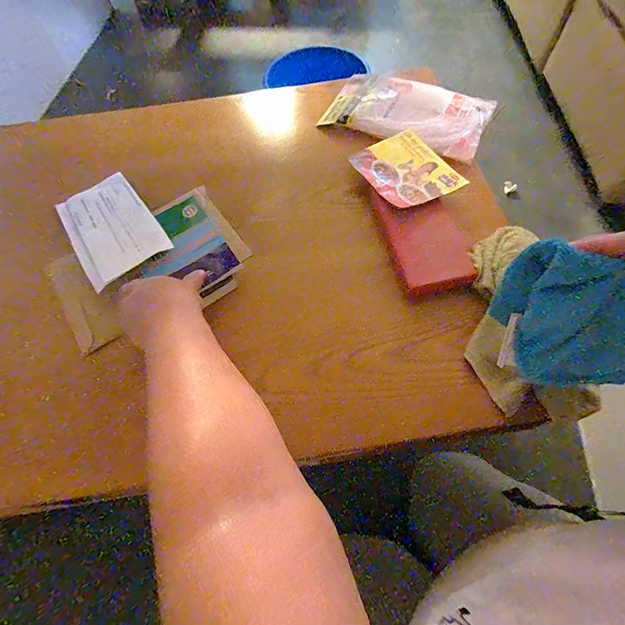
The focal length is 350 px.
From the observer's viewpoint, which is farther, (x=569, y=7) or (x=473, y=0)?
(x=473, y=0)

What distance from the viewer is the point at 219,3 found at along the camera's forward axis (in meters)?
1.500

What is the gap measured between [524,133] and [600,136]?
507mm

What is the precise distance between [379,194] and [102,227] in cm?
36.2

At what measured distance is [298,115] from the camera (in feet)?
1.899

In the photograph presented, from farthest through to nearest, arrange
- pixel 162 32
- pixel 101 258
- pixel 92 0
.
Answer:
pixel 162 32
pixel 92 0
pixel 101 258

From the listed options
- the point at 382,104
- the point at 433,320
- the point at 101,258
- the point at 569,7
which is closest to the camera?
the point at 433,320

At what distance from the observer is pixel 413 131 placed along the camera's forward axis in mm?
489

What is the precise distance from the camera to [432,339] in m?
0.378

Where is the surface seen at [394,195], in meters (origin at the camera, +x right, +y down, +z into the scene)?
(0.105, -0.149, 0.433)

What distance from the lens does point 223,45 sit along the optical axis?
154.2 cm

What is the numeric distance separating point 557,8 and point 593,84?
32.8cm

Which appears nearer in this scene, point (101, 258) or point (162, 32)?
point (101, 258)

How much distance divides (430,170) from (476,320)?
0.707 ft

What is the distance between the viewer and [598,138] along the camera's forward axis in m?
0.795

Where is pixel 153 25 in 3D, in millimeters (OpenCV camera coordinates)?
(-666, -1212, 1462)

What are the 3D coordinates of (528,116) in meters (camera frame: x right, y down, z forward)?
(0.731, -0.668, 1.137)

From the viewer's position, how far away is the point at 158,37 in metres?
1.486

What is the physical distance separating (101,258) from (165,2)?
162.8 centimetres

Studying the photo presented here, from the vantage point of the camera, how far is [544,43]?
0.988m

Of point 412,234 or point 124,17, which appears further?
point 124,17

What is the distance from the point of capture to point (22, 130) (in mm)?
620

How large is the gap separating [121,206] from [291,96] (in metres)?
0.342
